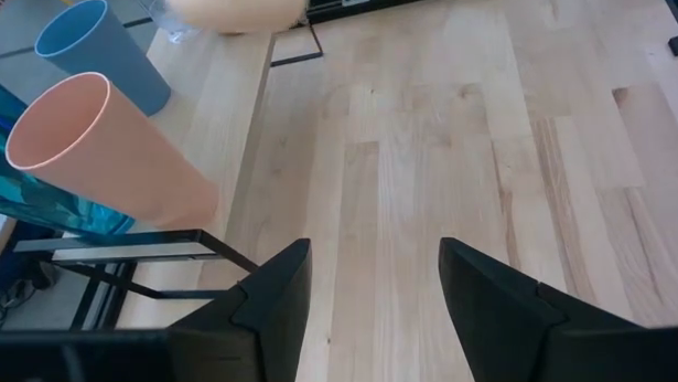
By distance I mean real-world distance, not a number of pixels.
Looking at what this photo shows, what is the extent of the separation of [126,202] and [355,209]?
259 millimetres

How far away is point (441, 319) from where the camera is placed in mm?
355

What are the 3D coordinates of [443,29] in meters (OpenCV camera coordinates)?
(0.164, -0.253, 0.556)

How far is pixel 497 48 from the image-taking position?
1.653 ft

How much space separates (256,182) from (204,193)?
8.32 inches

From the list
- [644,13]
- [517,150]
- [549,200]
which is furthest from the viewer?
[644,13]

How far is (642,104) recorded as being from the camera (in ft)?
1.312

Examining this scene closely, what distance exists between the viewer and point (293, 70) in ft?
2.027

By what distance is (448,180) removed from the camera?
0.427m

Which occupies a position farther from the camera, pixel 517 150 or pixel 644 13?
pixel 644 13

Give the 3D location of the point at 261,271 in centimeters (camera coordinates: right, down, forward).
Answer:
(-1.8, 1.8, 8.2)

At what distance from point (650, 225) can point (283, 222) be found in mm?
398

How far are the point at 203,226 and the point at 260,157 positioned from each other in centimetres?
24.1

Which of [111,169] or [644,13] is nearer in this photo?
[111,169]

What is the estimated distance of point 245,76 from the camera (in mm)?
402

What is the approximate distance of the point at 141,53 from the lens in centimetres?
39.4

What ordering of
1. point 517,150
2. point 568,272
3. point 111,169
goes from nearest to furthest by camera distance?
point 111,169
point 568,272
point 517,150

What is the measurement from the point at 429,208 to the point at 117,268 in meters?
0.425

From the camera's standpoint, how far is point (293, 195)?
0.486 meters

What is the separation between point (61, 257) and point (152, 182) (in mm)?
180

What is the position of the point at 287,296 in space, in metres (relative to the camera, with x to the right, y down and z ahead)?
(-0.011, 0.022, 0.075)

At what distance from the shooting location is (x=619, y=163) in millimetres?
375

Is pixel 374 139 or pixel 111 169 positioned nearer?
pixel 111 169
